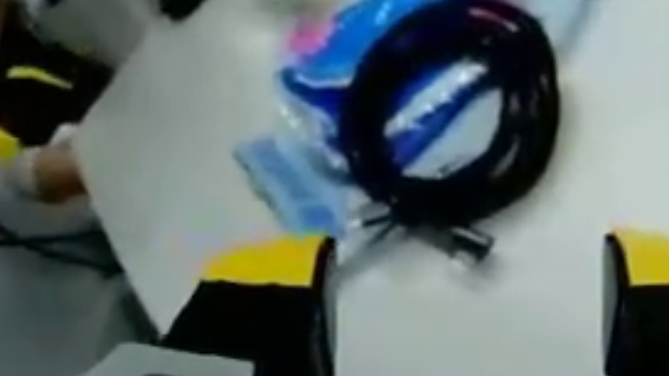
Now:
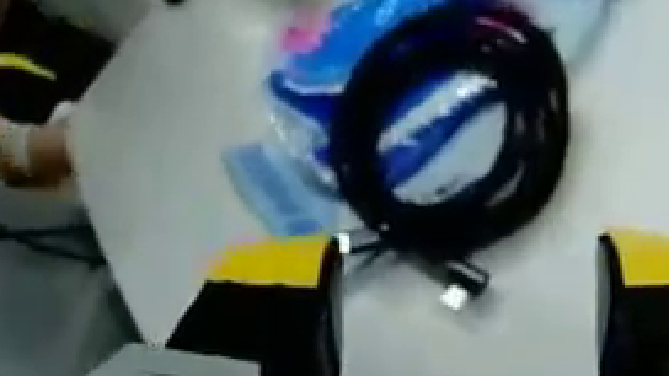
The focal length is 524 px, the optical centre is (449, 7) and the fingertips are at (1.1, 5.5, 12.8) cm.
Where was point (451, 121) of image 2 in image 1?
[452, 106]
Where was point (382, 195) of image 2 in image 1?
[391, 174]
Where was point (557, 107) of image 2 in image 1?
[548, 89]
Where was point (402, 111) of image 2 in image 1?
[405, 99]
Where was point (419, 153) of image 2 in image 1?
[423, 136]
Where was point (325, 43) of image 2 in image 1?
[330, 42]
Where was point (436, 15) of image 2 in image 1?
[434, 11]
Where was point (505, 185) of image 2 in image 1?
[503, 158]
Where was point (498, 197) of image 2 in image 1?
[497, 169]
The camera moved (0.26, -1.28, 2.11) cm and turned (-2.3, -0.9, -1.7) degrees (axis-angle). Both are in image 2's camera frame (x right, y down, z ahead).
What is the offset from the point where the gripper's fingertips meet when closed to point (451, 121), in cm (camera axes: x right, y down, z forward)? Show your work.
Same point in image 1: (452, 106)
Lens distortion: small
Corrected for the turn = (452, 106) rotated by (2.3, 0.9, 1.7) degrees = (458, 85)
Shift in y = 85 - 121 = -36 px
Pixels from centre = 85 - 7 = 78 px
Depth = (focal length × move down - pixels from centre × move ahead) / shift = (524 × (-1.28) - 78 × 2.11) / (-36) = (-670.72 - 164.58) / (-36) = -835.3 / (-36) = 23.2 cm
Right of the camera ≈ 0.1 cm
Down from the camera ≈ 5.2 cm
Offset = (right, down, depth) - fingertips = (0.1, 5.2, 23.2) - (1.1, 5.5, 12.8) = (-1.0, -0.3, 10.4) cm
Is that point where the fingertips would close? no
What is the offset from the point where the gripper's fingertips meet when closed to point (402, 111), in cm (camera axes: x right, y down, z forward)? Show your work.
Same point in image 1: (405, 99)
Lens distortion: small
Corrected for the turn = (405, 99) rotated by (2.3, 0.9, 1.7) degrees = (411, 76)
Shift in y = 76 - 111 = -35 px
Pixels from centre = 76 - 7 = 69 px
Depth = (focal length × move down - pixels from centre × move ahead) / shift = (524 × (-1.28) - 69 × 2.11) / (-35) = (-670.72 - 145.59) / (-35) = -816.31 / (-35) = 23.3 cm
Right of the camera = (x - centre x) × depth / focal length = (402 - 449) × 23.3 / 524 = -2.1 cm
Down from the camera = (y - centre y) × depth / focal length = (111 - 7) × 23.3 / 524 = 4.6 cm
Offset = (right, down, depth) - fingertips = (-2.1, 4.6, 23.3) - (1.1, 5.5, 12.8) = (-3.2, -0.9, 10.5) cm
Is that point where the fingertips would close? no
